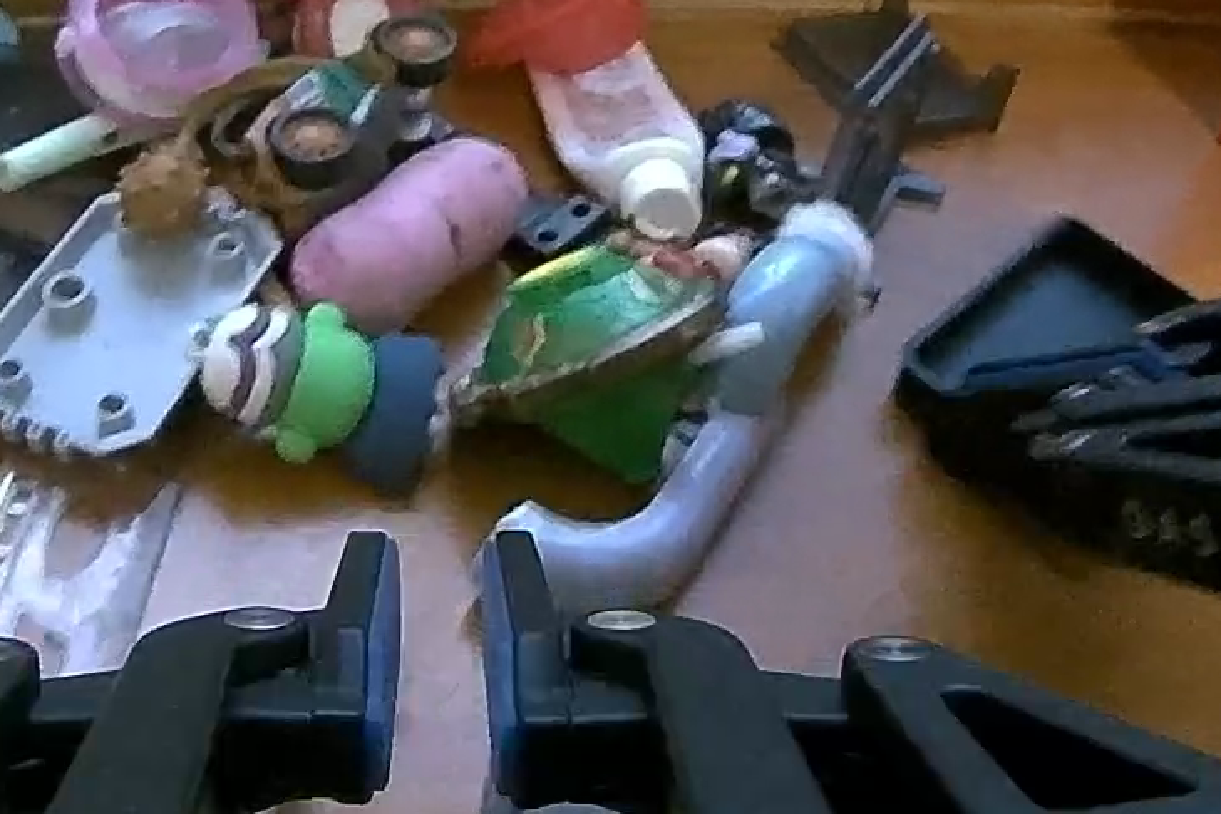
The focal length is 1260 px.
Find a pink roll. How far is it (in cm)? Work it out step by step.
Pixel: (404, 231)
Edges: (376, 185), (450, 287)
Span in pixels = √((450 - 376)² + (287 - 185)²) = 126 px
Real span ≈ 2.6 cm
Distance from the camera = focal length × real span / span in pixels = 1260 × 2.6 / 126 = 26.0 cm
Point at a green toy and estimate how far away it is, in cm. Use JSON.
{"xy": [597, 332], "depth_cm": 21.8}
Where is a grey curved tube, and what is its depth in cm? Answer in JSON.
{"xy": [731, 407], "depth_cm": 23.2}
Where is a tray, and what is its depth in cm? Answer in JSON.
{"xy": [1024, 290], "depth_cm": 28.9}
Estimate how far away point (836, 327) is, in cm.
28.5
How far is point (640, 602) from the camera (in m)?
0.207
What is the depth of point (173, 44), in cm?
27.2
